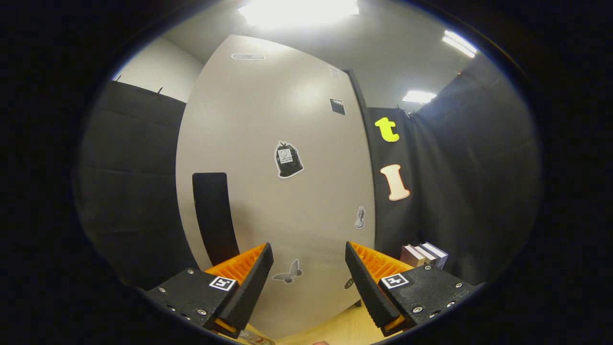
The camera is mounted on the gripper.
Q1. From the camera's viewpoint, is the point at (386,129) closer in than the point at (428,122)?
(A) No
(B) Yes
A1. (A) No

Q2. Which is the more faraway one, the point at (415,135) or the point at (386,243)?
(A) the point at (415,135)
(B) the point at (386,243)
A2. (A) the point at (415,135)

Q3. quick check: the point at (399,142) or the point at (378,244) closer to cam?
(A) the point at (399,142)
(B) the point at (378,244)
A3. (B) the point at (378,244)

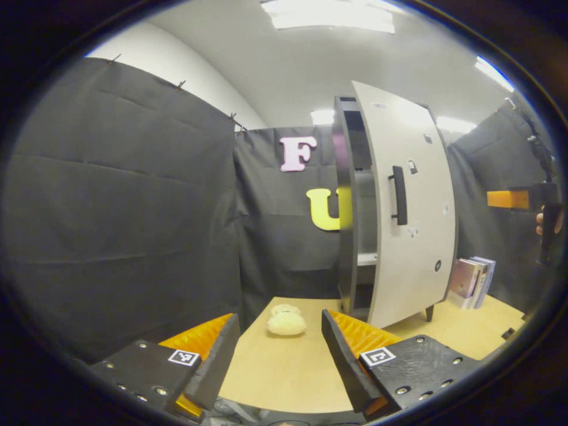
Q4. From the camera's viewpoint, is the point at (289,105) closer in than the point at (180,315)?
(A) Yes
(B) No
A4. (B) No

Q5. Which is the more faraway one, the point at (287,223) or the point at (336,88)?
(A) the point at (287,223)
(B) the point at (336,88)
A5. (B) the point at (336,88)

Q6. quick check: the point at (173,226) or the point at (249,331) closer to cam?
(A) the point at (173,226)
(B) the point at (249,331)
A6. (B) the point at (249,331)

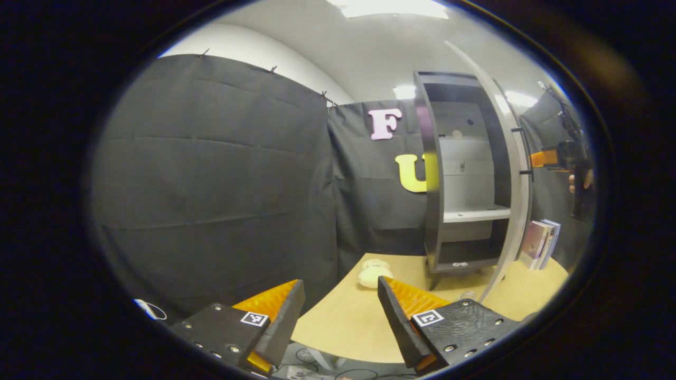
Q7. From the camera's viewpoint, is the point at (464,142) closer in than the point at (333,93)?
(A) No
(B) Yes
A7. (B) Yes

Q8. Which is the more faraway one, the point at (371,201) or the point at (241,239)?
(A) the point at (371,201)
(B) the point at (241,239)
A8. (A) the point at (371,201)

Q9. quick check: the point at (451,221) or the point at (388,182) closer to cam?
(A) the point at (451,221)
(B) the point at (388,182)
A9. (A) the point at (451,221)

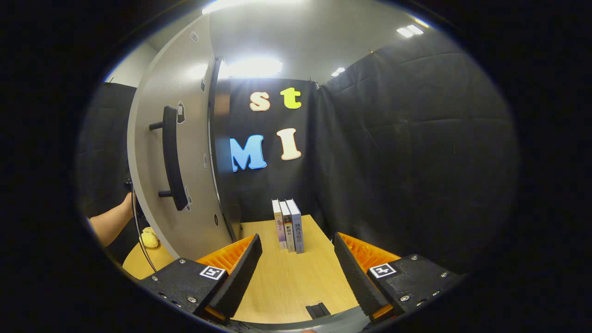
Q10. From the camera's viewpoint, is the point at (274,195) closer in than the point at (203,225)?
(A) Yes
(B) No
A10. (B) No

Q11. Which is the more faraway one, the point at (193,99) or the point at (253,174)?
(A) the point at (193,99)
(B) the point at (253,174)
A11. (B) the point at (253,174)

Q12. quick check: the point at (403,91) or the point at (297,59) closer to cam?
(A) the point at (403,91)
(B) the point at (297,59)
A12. (A) the point at (403,91)

